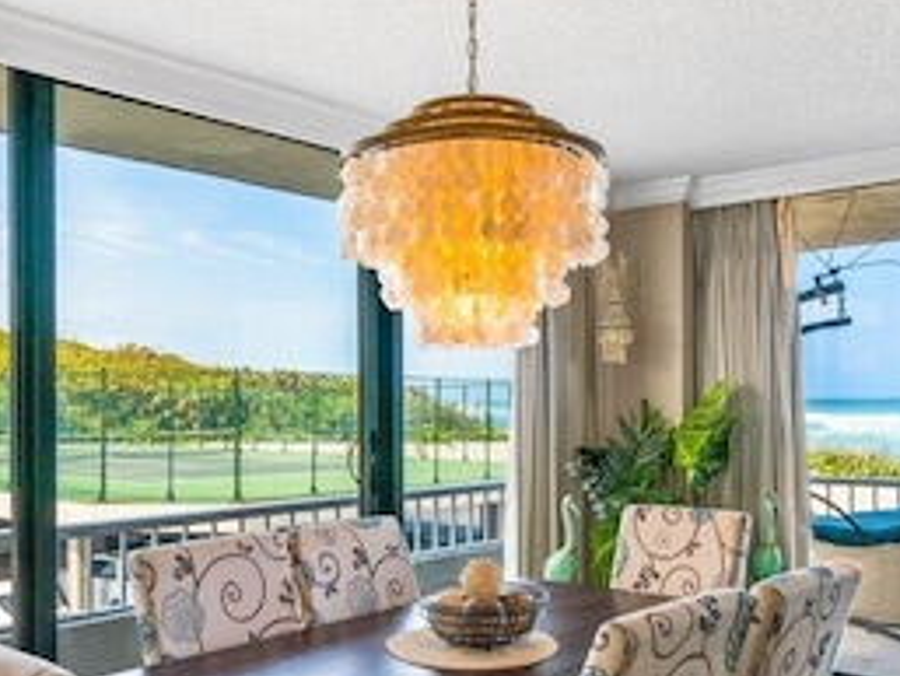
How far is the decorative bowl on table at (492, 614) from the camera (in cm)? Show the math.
Endpoints: (422, 610), (543, 601)
Actual size ≈ 28.1 cm
Apparent size = √((543 − 422)² + (610 − 601)²) = 121 px
Focal length ≈ 950 px
Depth = focal length × actual size / apparent size = 950 × 28.1 / 121 = 220.6 cm
